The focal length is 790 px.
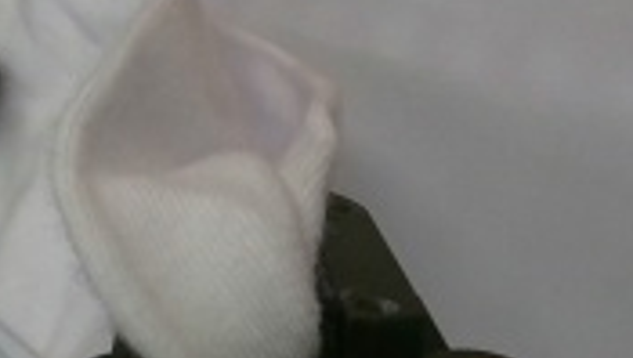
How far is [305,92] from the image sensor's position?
0.135 metres

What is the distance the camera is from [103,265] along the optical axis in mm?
86

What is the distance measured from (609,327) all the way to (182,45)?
8.3cm

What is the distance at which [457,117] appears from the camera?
15.5 cm

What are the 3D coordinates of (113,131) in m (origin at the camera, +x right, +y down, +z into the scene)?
(-0.027, -0.006, 0.104)

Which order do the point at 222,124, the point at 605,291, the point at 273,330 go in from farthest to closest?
the point at 605,291
the point at 222,124
the point at 273,330

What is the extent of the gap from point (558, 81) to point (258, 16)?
6.2cm

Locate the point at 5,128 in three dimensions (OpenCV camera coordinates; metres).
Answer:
(-0.067, -0.011, 0.163)

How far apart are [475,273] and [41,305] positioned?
0.263 feet

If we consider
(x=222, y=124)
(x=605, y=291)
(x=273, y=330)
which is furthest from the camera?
(x=605, y=291)

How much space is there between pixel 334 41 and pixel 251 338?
3.71 inches

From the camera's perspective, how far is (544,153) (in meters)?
0.149

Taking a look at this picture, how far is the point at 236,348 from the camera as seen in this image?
0.268 ft

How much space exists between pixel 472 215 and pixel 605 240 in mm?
22

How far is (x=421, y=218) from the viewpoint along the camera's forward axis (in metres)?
0.149

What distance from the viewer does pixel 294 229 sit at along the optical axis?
0.307 ft

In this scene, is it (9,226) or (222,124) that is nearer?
(222,124)

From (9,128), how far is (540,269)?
11.0 centimetres

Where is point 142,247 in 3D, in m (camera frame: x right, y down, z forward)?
(-0.020, 0.008, 0.090)

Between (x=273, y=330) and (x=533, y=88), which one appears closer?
(x=273, y=330)

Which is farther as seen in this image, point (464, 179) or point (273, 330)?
point (464, 179)

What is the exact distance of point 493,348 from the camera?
13.8cm

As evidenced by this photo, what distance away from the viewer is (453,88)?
157mm
